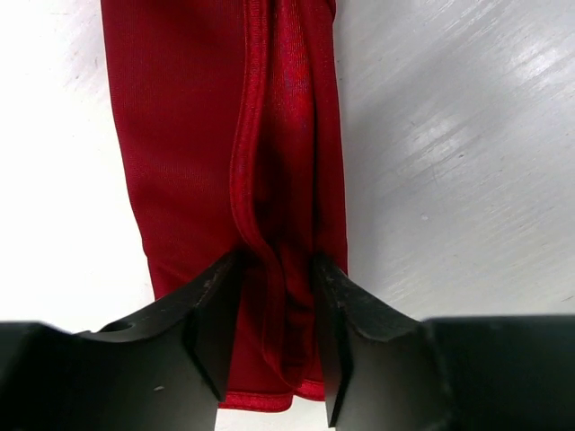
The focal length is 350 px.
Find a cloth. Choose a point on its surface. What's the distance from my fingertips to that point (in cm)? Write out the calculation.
Where the fingertips would meet: at (276, 258), depth ≈ 14.9 cm
Cloth: at (225, 89), depth ≈ 12.1 cm
Ahead = object depth - fingertip depth = 12.1 - 14.9 = -2.8 cm
Right of the fingertips ≈ -1.7 cm
Down from the fingertips ≈ -6.2 cm
Straight-line distance = √(ahead² + right² + down²) = √((-2.8)² + (-1.7)² + (-6.2)²) = 7.0 cm
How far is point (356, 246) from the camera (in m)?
0.148
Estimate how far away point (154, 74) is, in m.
0.124
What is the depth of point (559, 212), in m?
0.135
